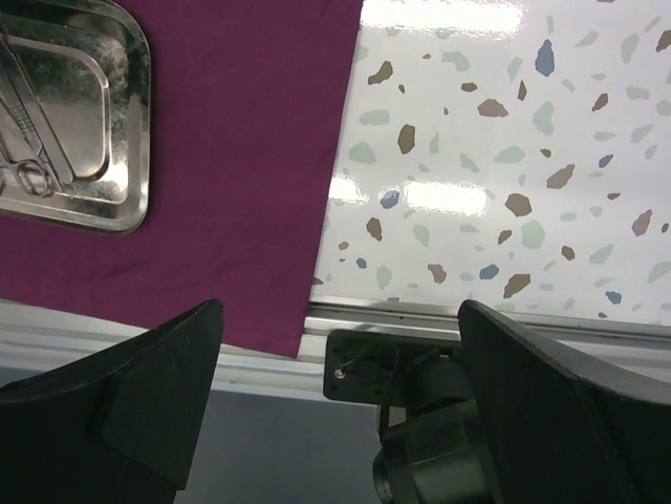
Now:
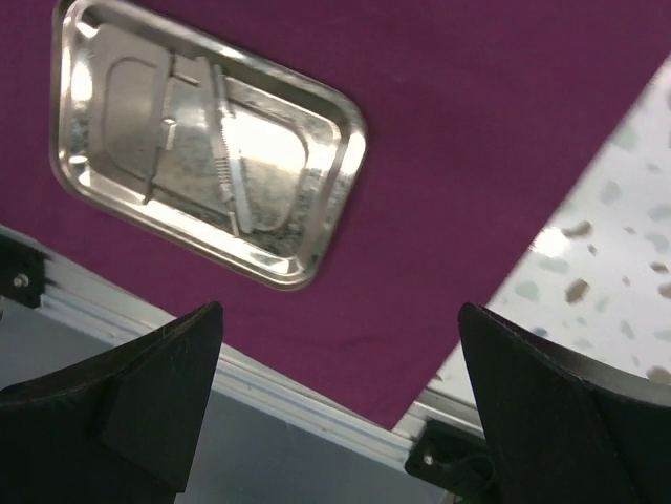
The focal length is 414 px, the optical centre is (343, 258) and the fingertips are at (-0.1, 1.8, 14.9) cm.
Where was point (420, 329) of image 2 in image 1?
[280, 232]
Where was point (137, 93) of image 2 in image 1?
out of view
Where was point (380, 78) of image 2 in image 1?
out of view
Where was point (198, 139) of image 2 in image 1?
out of view
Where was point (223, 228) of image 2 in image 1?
[46, 186]
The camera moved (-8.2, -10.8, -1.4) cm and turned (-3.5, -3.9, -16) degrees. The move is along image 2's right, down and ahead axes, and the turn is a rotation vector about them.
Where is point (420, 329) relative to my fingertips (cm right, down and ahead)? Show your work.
In image 1: (280, 232)
Lens distortion: small
Without the rotation = (280, 232) rotated by (3.5, 3.9, 16) degrees = (321, 195)
Parallax in y = 195 - 329 = -134 px
Pixels from centre = 195 - 258 = -63 px
Depth = (focal length * move down - pixels from centre * move ahead) / parallax = (414 * (-10.8) - (-63) * (-1.4)) / (-134) = (-4471.2 - 88.2) / (-134) = -4559.4 / (-134) = 34.0 cm
Right of the camera = (x - centre x) * depth / focal length = (420 - 343) * 34.0 / 414 = 6.3 cm
Down from the camera = (y - centre y) * depth / focal length = (329 - 258) * 34.0 / 414 = 5.8 cm
Offset = (right, down, depth) - fingertips = (6.3, 5.8, 34.0) - (-0.1, 1.8, 14.9) = (6.4, 4.0, 19.1) cm
Between the fingers? no
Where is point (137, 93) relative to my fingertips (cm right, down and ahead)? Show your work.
In image 1: out of view, so can't triangulate
Depth ~ 31.3 cm
Right of the camera ~ -15.8 cm
Down from the camera ~ -12.6 cm
Offset = (right, down, depth) - fingertips = (-15.8, -12.6, 31.3) - (-0.1, 1.8, 14.9) = (-15.7, -14.4, 16.4) cm
Between the fingers? no
